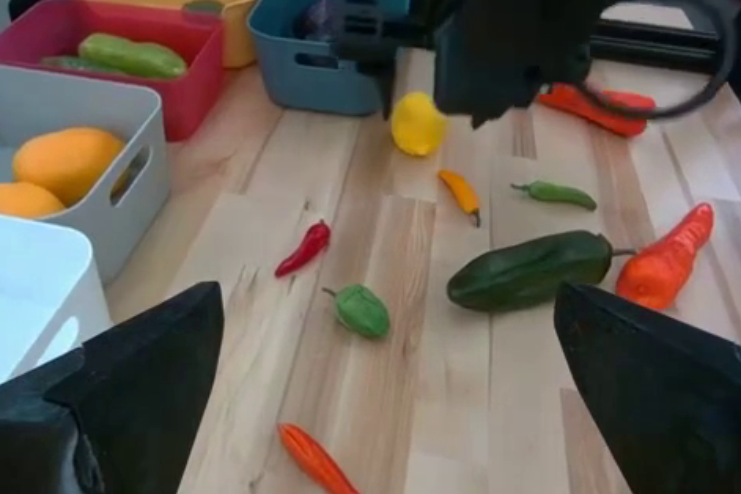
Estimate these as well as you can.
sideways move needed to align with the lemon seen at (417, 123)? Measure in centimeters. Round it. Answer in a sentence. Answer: The horizontal offset in the image from the tool tip to the lemon seen at (417, 123) is 5 centimeters right.
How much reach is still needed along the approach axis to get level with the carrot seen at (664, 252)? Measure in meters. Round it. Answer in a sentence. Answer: In the gripper's forward direction, the gap from the tips to the carrot seen at (664, 252) measures 0.22 meters.
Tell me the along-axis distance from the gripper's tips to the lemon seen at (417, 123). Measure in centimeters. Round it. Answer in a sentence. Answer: The remaining forward travel before the fingers are even with the lemon seen at (417, 123) is 34 centimeters.
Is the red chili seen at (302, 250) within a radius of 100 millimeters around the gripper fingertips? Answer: no
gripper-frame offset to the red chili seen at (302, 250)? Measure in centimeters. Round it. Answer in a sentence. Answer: The gripper should go 4 centimeters left, 9 centimeters down and 24 centimeters forward.
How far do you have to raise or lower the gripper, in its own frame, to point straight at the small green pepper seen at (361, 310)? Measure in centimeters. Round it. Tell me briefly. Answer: The gripper should go 11 centimeters down.
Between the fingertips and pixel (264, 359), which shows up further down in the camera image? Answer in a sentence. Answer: Pixel (264, 359) is further down in the camera image.
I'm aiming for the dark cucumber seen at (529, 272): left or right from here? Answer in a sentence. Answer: To center on the dark cucumber seen at (529, 272), the arm must translate right.
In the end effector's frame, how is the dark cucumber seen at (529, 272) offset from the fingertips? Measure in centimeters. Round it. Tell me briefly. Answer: Go 11 centimeters right, 9 centimeters down and 21 centimeters forward.
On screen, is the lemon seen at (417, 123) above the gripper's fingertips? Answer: Yes.
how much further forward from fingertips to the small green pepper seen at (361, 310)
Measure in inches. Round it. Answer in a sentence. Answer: Moving straight along its axis, the tool tip reaches the level of the small green pepper seen at (361, 310) after 7 inches.
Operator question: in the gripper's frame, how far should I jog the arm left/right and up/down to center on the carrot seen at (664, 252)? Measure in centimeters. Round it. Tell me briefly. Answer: You'd move 21 centimeters right and 8 centimeters down.
